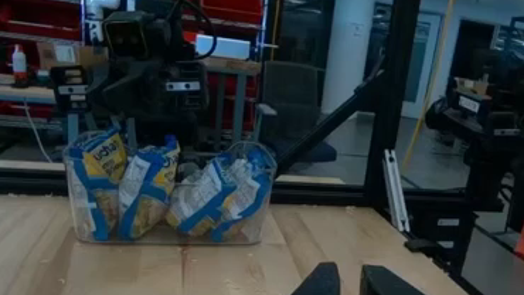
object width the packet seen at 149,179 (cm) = 6
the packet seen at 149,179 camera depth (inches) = 21
